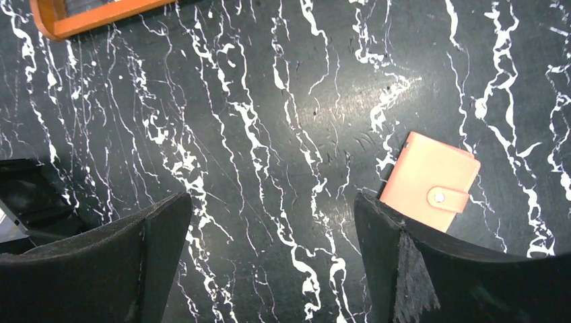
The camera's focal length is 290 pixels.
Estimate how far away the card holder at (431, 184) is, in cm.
29.4
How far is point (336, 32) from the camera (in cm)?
33.3
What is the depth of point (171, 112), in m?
0.391
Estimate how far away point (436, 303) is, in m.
0.070
